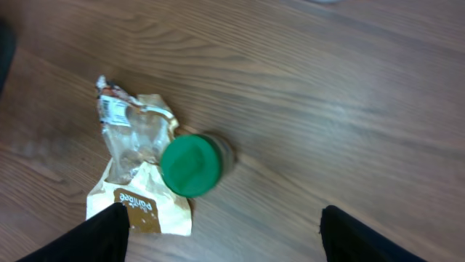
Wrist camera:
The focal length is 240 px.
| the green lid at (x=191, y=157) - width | 64 mm |
